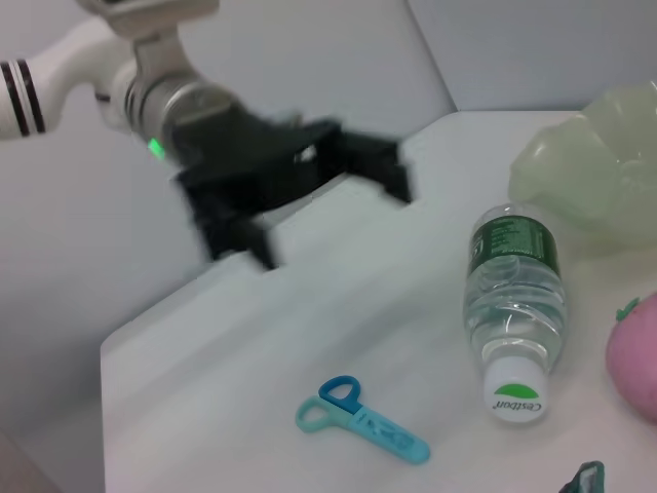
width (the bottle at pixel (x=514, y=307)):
5.7cm
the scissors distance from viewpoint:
41.5cm
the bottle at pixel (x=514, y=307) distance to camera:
34.7cm
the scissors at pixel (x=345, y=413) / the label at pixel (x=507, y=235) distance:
15.8cm
